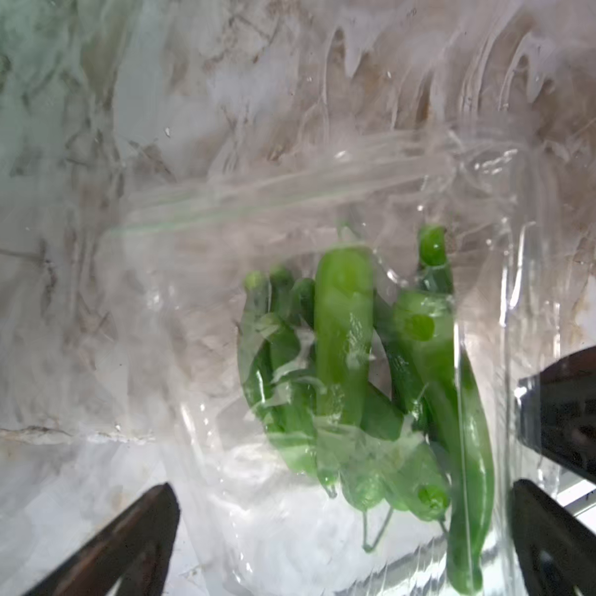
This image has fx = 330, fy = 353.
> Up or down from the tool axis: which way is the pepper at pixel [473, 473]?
down
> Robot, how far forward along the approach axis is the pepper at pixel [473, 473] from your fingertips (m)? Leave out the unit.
0.025
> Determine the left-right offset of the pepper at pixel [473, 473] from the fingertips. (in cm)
4.9 right
